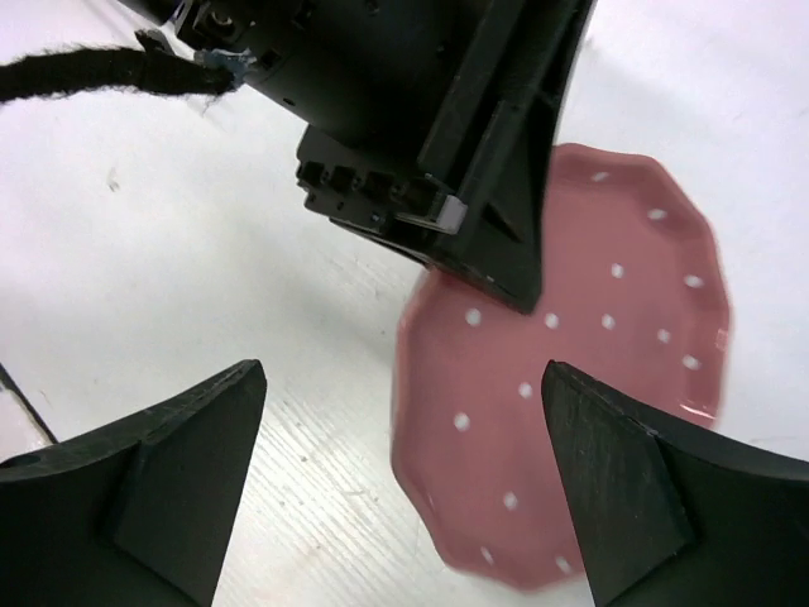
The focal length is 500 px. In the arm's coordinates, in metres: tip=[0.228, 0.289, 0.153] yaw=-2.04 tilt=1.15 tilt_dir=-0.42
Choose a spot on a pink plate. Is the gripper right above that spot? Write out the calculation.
Pink plate: pixel (633, 310)
Going straight down, the gripper lands at: (420, 395)
Error right in the picture ≈ 0.105 m
Error up in the picture ≈ 0.047 m
Picture right, in the arm's axes = (cos(yaw), sin(yaw)) = (cos(-2.04), sin(-2.04)) = (-0.452, -0.892)
Picture up, in the arm's axes = (-sin(yaw), cos(yaw)) = (0.892, -0.452)
Move = error right * picture right + error up * picture up = 0.105 * (-0.452, -0.892) + 0.047 * (0.892, -0.452) = (-0.006, -0.115) m
Target = tip + move = (0.228, 0.289) + (-0.006, -0.115) = (0.222, 0.174) m
Distance to move = sqrt((-0.006)^2 + (-0.115)^2) = 0.115 m
Lined up (within 0.02 m)? 0.115 >= 0.02, so no
